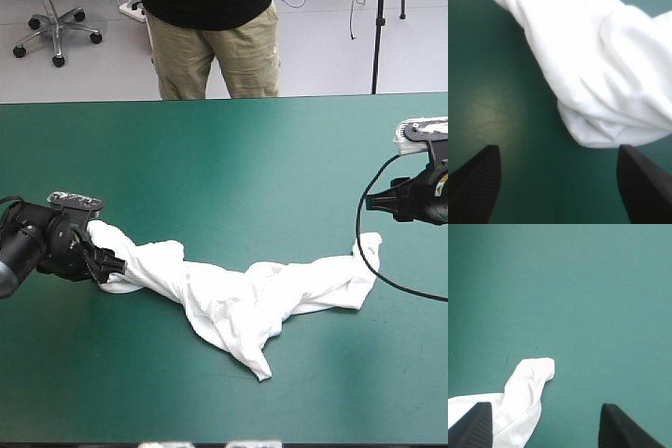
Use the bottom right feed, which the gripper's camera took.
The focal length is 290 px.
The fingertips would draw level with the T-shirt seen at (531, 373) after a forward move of twenty-two centimetres.
